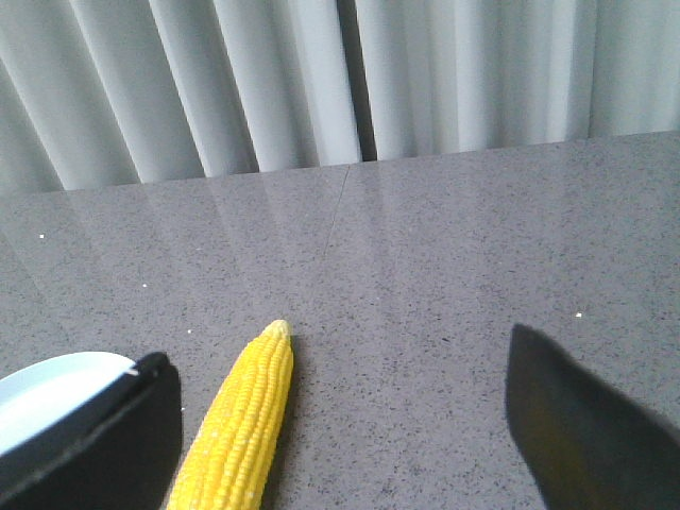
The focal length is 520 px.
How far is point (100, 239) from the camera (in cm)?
66.9
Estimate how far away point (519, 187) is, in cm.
60.3
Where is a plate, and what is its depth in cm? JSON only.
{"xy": [41, 387], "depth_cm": 44.1}
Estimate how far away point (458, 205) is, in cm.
59.2
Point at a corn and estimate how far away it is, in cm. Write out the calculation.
Location: (241, 428)
Edges: (209, 410), (280, 430)
Size in the image = sqrt((280 - 209)^2 + (430 - 410)^2) = 74 px
Real size: about 4.9 cm
Distance = focal length * real size / size in the image = 520 * 4.9 / 74 = 34.4 cm
